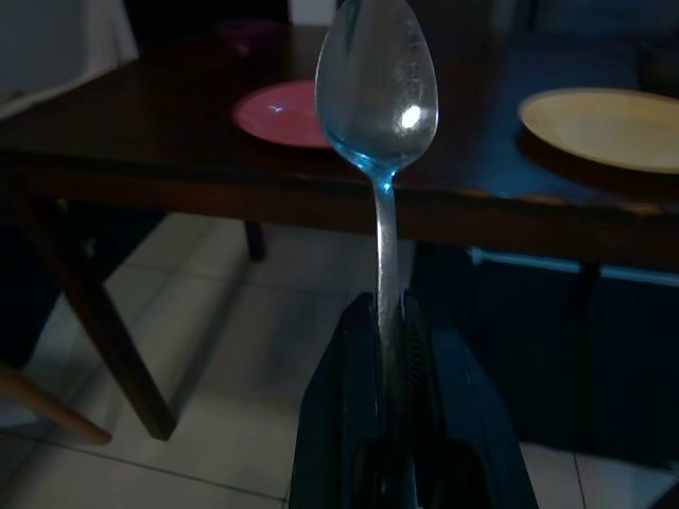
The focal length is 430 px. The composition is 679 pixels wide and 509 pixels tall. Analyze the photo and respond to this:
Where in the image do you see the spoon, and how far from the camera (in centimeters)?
(378,85), 12.0 centimeters

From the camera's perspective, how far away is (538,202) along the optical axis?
0.363 meters

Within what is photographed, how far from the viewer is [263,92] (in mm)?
541

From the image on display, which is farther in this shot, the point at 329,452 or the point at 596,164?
the point at 596,164

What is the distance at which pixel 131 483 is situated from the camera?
2.693ft

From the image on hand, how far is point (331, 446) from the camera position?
64mm

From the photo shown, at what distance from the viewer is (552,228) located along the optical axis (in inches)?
14.94

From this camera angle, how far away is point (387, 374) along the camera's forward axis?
8.6cm

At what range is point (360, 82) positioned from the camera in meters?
0.120

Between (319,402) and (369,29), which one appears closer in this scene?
(319,402)

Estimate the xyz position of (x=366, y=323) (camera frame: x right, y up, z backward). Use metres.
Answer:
(0.005, -0.015, -0.086)

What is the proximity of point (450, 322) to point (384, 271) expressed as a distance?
2.7cm

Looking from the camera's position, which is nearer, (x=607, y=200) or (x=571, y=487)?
(x=607, y=200)

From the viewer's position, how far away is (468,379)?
2.84 inches

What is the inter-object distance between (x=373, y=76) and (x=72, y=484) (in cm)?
101.4

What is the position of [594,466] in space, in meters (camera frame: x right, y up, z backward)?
(0.493, -0.422, -0.827)

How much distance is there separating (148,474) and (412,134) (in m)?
0.940

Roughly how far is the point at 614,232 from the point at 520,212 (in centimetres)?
8.2
